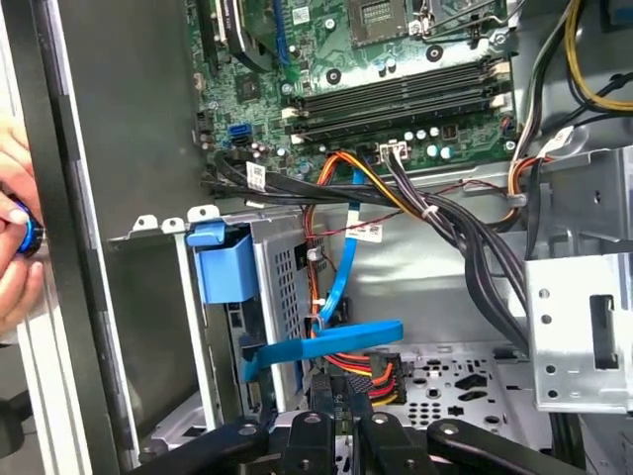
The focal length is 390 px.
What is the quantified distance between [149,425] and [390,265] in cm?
20.6

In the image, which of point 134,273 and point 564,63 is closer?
point 134,273

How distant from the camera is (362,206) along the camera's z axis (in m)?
0.28

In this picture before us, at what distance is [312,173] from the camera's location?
0.31m

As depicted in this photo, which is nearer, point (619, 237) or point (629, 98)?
point (619, 237)

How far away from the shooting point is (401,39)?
0.934 ft

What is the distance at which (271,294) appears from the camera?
203 millimetres

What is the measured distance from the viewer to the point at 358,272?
0.33m

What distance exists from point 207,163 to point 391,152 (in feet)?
0.52

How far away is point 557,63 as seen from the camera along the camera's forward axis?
0.861 feet

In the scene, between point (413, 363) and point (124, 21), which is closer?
point (124, 21)

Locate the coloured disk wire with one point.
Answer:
(356, 365)

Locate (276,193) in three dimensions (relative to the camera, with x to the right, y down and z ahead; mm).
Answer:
(-25, -32, 264)

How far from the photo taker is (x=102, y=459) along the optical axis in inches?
7.97

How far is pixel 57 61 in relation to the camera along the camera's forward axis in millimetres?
189

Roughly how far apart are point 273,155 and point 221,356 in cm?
17.6

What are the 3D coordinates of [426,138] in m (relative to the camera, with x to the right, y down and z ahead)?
(0.081, -0.075, 0.283)

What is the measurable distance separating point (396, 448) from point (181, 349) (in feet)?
0.72
